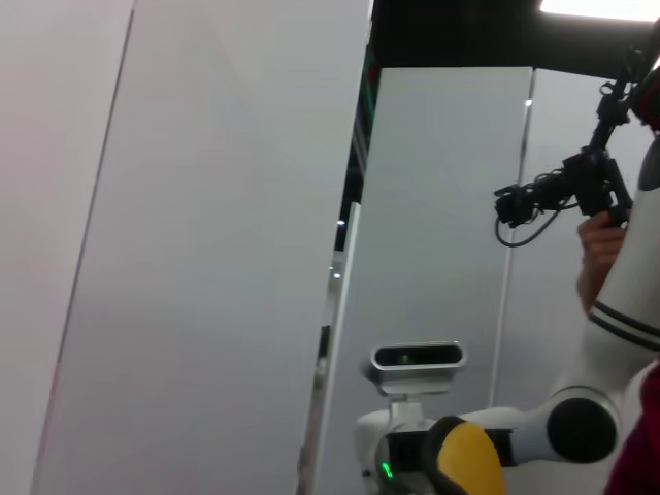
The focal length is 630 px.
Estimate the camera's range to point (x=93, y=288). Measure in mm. around 921 mm
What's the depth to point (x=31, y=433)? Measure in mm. around 858 mm
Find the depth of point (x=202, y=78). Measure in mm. around 987 mm
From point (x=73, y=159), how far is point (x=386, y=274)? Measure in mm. around 822 mm
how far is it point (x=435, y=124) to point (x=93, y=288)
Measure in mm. around 996 mm
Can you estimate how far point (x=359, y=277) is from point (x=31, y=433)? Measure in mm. around 840 mm
